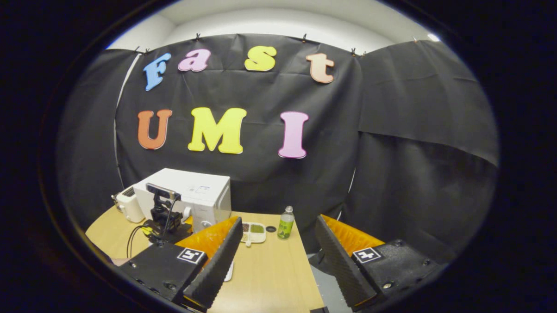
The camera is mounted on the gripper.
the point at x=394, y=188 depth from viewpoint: 56 cm
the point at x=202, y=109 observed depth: 78 cm
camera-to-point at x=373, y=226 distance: 63 cm
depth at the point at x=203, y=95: 76 cm
